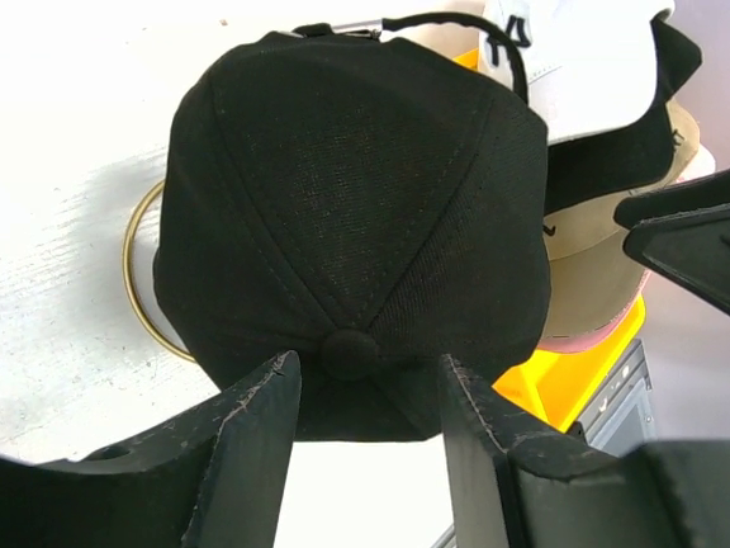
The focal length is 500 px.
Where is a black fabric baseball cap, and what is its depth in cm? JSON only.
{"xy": [354, 199], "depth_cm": 14.8}
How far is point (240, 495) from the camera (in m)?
0.094
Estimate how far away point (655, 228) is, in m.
0.198
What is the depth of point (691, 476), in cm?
3.3
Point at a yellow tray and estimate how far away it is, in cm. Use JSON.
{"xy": [551, 386], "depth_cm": 55.9}
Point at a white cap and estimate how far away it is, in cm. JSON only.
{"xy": [588, 50], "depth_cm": 35.1}
